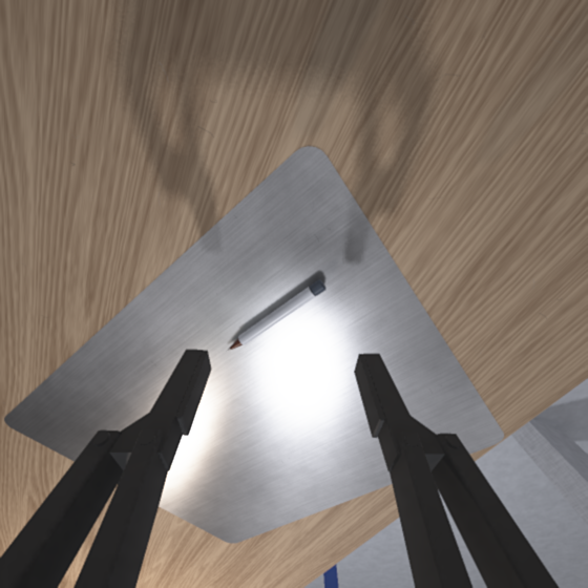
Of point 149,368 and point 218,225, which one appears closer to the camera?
point 218,225

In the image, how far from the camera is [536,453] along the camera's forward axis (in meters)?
1.092

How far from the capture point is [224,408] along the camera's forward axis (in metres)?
0.212

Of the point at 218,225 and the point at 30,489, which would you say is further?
the point at 30,489

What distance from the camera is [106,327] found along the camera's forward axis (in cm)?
17.7

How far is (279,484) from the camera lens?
26.1 centimetres

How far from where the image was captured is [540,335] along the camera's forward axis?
0.176 meters

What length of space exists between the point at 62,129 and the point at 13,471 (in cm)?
35.6

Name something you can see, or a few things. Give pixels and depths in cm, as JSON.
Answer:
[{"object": "pen", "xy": [279, 314], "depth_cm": 16.1}]

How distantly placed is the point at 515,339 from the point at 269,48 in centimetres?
23.8

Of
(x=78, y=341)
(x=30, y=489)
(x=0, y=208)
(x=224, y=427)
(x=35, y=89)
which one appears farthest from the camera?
(x=30, y=489)

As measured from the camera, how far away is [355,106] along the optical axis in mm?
120

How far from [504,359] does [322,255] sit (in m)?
0.166

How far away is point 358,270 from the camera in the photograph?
0.511ft

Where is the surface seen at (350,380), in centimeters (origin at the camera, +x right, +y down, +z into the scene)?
(4.6, 7.1, 19.6)

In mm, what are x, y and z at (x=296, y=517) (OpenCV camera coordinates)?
(3, 269, 289)

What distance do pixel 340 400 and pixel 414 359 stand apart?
2.74 inches

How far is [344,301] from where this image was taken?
16.6 cm
